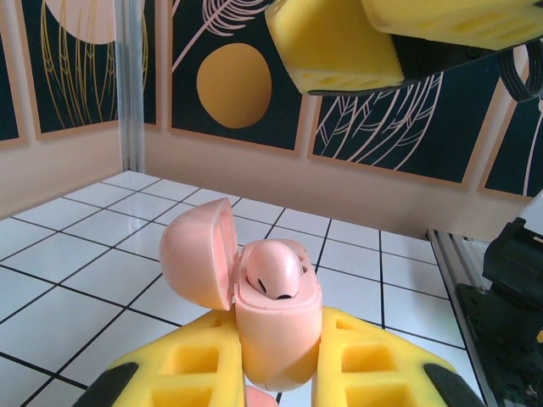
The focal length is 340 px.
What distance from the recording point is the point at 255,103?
0.738 meters

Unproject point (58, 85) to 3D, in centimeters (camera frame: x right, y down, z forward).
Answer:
(-40.0, -22.7, 62.7)

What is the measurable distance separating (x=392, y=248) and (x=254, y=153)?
36.5cm

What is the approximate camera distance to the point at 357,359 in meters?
0.072

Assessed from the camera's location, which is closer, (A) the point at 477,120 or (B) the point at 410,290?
(B) the point at 410,290

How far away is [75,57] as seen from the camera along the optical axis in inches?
25.59

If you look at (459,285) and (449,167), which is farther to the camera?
(449,167)

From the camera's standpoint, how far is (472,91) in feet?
2.015

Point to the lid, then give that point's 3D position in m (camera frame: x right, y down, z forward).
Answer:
(199,254), at (-0.015, 0.011, 0.072)

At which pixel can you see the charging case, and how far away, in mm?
(277, 334), 70 mm

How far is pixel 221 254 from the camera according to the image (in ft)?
0.253

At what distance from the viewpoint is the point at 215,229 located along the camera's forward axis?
0.254ft

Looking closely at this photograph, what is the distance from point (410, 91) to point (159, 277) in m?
0.558

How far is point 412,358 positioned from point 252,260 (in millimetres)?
39

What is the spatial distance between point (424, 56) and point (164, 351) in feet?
0.481

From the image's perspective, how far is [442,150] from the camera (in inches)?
26.08

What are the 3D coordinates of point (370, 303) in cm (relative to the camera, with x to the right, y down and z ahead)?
(13.8, 13.6, 46.1)

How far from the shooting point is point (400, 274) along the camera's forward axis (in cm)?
53.9

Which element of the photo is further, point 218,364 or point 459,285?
point 459,285
